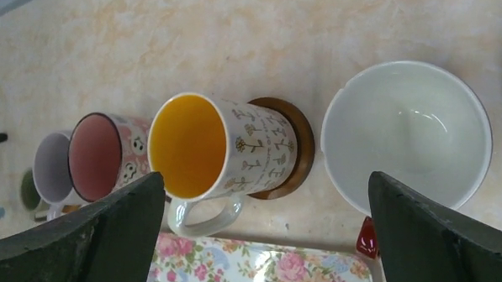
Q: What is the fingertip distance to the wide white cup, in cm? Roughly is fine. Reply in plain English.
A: Distance from the claw tips to the wide white cup is estimated at 21 centimetres.
